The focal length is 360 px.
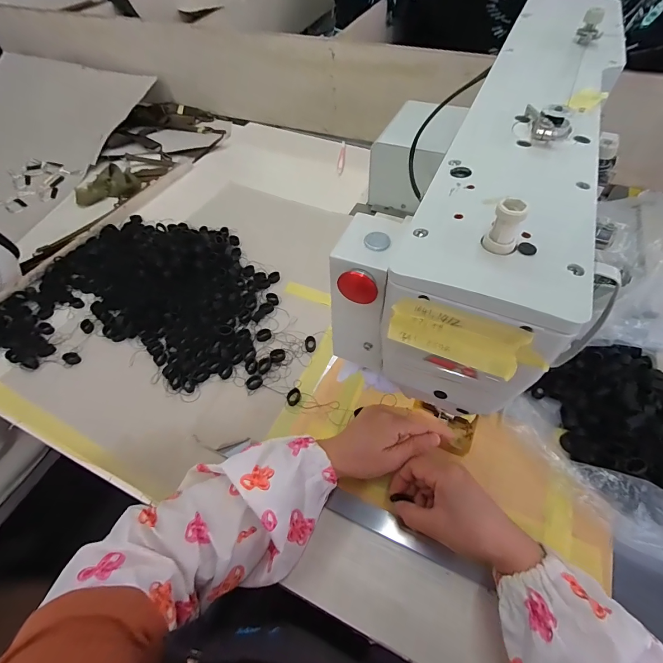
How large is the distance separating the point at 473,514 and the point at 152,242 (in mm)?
591

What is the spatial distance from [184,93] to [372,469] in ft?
4.183

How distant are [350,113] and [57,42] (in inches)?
38.33

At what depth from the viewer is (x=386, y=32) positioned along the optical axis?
1.110 m

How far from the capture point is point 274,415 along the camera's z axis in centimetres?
43.3

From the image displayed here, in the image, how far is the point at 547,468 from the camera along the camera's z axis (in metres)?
0.375

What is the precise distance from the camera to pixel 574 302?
7.82 inches

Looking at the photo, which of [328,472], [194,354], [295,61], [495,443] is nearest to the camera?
[328,472]

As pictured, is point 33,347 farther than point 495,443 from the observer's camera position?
Yes

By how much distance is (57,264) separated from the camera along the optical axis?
587 millimetres

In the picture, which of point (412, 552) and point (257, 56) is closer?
point (412, 552)

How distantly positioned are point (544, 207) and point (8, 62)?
62.85 inches

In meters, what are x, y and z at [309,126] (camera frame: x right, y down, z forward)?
(-0.062, -0.579, 1.021)

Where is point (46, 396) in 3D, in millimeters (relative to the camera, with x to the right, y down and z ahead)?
(-360, 82, 457)

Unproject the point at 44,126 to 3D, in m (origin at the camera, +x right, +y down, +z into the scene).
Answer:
(-0.868, -0.620, 1.092)

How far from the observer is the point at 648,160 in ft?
2.432

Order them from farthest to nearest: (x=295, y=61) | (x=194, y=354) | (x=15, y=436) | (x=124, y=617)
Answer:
1. (x=295, y=61)
2. (x=15, y=436)
3. (x=194, y=354)
4. (x=124, y=617)

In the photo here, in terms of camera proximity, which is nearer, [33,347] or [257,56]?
[33,347]

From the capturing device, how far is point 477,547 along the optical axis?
0.963 ft

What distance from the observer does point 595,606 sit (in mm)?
252

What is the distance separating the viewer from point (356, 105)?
94.4 cm

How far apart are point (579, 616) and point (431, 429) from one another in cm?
16.7

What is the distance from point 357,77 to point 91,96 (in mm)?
820
